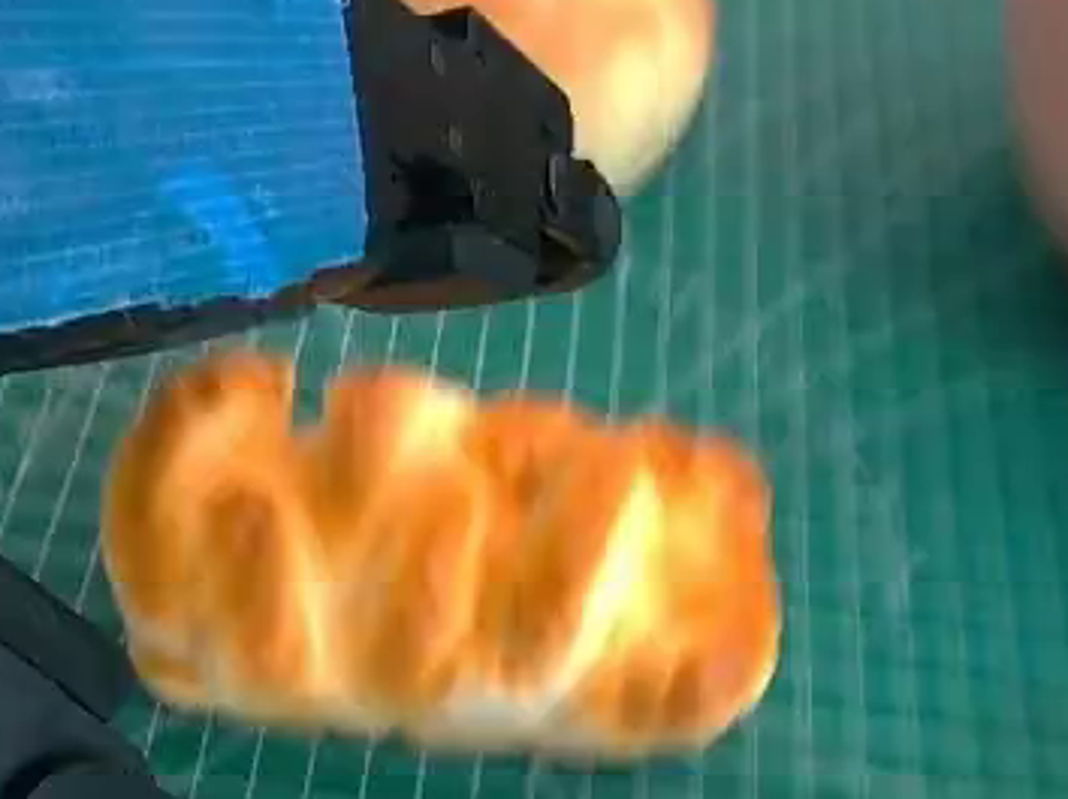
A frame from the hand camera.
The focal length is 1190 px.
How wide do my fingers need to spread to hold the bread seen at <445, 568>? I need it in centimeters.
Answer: around 6 centimeters
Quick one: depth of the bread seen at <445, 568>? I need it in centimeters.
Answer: around 18 centimeters
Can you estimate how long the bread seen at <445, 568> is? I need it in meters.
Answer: around 0.11 meters
